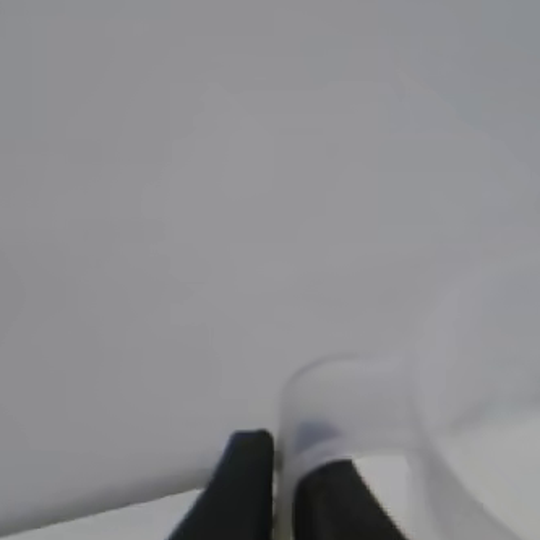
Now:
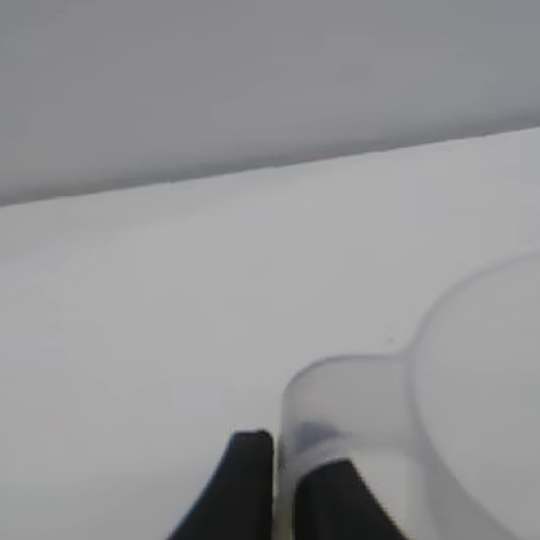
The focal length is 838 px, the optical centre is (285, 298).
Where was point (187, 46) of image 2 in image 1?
[28, 424]
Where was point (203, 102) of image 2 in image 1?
[60, 465]
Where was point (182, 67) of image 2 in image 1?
[28, 441]
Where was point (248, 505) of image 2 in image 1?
on the gripper
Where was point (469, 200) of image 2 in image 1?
out of view
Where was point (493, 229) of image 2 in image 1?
out of view
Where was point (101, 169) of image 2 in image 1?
out of view
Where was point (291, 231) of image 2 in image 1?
out of view
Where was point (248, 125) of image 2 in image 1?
[115, 474]
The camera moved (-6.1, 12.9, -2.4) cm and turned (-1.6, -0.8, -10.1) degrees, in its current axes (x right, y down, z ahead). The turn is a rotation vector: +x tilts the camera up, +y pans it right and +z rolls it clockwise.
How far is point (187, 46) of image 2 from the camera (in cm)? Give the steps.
Same point in image 1: (28, 424)
Lens distortion: small
Corrected for the turn = (28, 424) rotated by (1.6, 0.8, 10.1) degrees = (26, 354)
Disparity in y = 354 - 46 = 308 px
Pixels from centre = 354 - 298 = 56 px
Depth = (focal length · move down - pixels from centre · move ahead) / disparity = (838 · 12.9 - 56 · (-2.4)) / 308 = (10810.2 - (-134.4)) / 308 = 10944.6 / 308 = 35.5 cm
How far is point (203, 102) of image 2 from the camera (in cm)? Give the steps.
Same point in image 1: (60, 465)
Lens distortion: small
Corrected for the turn = (60, 465) rotated by (1.6, 0.8, 10.1) degrees = (50, 400)
Disparity in y = 400 - 102 = 298 px
Pixels from centre = 400 - 298 = 102 px
Depth = (focal length · move down - pixels from centre · move ahead) / disparity = (838 · 12.9 - 102 · (-2.4)) / 298 = (10810.2 - (-244.8)) / 298 = 11055 / 298 = 37.1 cm
